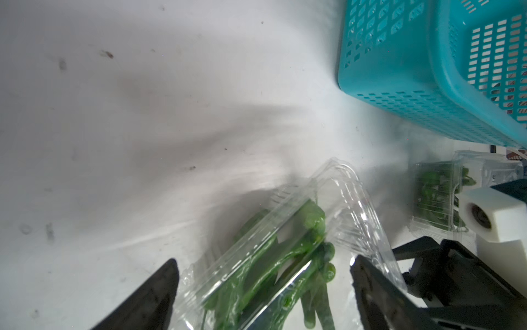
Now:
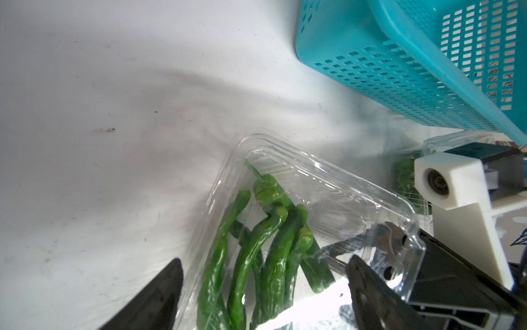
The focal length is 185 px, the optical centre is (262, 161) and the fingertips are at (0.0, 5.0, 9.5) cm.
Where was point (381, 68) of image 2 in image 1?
[423, 103]
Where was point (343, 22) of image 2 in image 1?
[396, 71]
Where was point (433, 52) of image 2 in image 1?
[483, 104]
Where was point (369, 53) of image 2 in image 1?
[416, 93]
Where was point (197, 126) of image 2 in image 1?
[258, 158]
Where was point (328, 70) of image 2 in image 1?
[368, 99]
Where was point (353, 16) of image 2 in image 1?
[407, 69]
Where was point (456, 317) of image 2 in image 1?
out of view
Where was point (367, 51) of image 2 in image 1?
[415, 92]
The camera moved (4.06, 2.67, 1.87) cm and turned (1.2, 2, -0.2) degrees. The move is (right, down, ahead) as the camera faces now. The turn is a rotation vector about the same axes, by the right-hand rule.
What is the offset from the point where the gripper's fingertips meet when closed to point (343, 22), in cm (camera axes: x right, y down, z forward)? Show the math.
Same point in image 1: (396, 71)
Lens distortion: small
Without the rotation = (396, 71) rotated by (-1.2, -2, 0.2) degrees = (385, 78)
Shift in y = 78 - 22 = 56 px
Pixels from centre = 78 - 161 = -83 px
Depth = (focal length * move down - pixels from centre * move ahead) / shift = (185 * 2.67 - (-83) * 1.87) / 56 = (493.95 - (-155.21)) / 56 = 649.16 / 56 = 11.6 cm
Right of the camera ~ 5.1 cm
Down from the camera ~ -8.2 cm
Offset = (right, down, depth) - fingertips = (5.1, -8.2, 11.6) - (0.0, 5.0, 9.5) = (5.1, -13.2, 2.1) cm
Would closing now pinch that exact spot? no
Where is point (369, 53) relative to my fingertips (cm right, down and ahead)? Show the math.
Same point in image 1: (416, 93)
Lens distortion: small
Without the rotation = (416, 93) rotated by (-1.2, -2, 0.2) degrees = (405, 100)
Shift in y = 100 - 53 = 47 px
Pixels from centre = 100 - 161 = -61 px
Depth = (focal length * move down - pixels from centre * move ahead) / shift = (185 * 2.67 - (-61) * 1.87) / 47 = (493.95 - (-114.07)) / 47 = 608.02 / 47 = 12.9 cm
Right of the camera ~ 7.5 cm
Down from the camera ~ -7.1 cm
Offset = (right, down, depth) - fingertips = (7.5, -7.1, 12.9) - (0.0, 5.0, 9.5) = (7.5, -12.1, 3.4) cm
Would closing now pinch that exact spot? no
